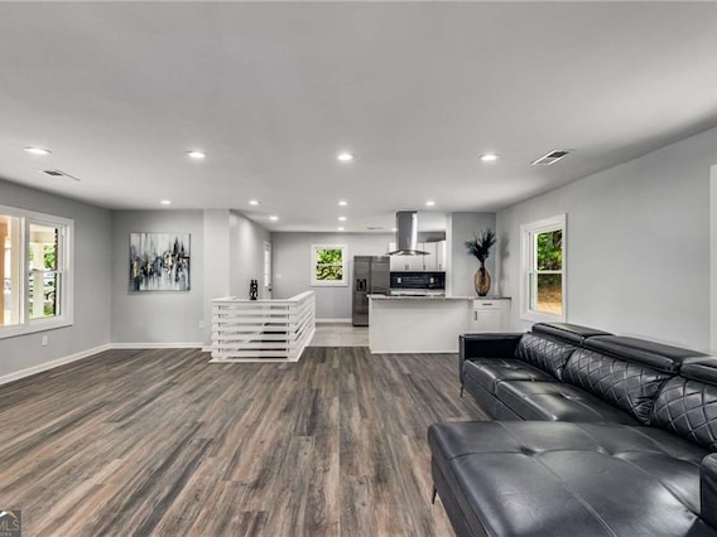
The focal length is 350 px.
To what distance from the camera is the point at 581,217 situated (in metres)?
4.20

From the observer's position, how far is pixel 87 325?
548cm

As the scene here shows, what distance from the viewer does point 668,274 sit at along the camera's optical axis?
10.0 feet

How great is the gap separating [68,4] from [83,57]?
41cm

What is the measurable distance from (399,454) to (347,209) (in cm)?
425

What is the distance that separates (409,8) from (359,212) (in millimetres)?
4927

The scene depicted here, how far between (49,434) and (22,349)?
2359 mm

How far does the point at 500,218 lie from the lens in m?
6.25

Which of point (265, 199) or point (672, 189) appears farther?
point (265, 199)

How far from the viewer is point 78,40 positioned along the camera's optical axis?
158 centimetres

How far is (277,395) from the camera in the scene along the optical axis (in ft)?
12.5

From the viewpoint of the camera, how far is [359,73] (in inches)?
74.8

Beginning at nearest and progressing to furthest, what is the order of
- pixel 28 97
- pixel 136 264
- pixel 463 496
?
pixel 463 496 → pixel 28 97 → pixel 136 264

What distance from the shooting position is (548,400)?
2.45 metres

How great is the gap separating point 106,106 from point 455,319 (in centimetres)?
540

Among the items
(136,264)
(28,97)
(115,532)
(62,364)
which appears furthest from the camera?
(136,264)

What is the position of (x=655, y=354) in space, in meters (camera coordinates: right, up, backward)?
(1.92, -0.56, -2.37)

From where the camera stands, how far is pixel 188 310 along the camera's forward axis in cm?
610

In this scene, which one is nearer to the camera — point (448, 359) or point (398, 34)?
point (398, 34)

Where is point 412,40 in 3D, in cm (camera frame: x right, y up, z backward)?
(24, 105, -164)

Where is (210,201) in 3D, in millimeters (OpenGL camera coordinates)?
(-2286, 1036, -5328)

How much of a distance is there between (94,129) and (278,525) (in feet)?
9.69

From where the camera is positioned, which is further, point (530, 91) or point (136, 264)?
point (136, 264)
